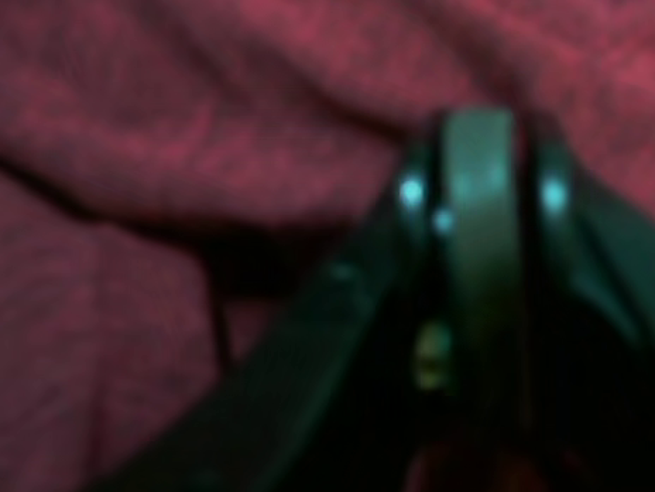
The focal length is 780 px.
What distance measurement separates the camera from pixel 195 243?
12.7 cm

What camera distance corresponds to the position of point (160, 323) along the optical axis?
0.410 feet

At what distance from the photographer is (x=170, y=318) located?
0.125 m

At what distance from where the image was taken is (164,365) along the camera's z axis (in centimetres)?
12.3

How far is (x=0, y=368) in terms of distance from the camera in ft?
0.414

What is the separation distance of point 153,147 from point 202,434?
0.072 m

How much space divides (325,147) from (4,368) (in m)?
0.056

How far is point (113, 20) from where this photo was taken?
0.137 m

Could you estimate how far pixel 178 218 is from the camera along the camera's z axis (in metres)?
0.125

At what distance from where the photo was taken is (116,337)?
125 mm

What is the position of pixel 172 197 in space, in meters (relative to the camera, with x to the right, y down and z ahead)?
(-0.022, -0.007, 0.125)

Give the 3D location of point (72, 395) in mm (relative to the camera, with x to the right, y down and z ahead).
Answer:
(-35, 21, 123)

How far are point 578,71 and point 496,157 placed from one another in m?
0.032

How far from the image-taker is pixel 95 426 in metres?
0.122

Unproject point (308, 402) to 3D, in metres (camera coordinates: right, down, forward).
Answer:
(-0.001, 0.013, 0.070)
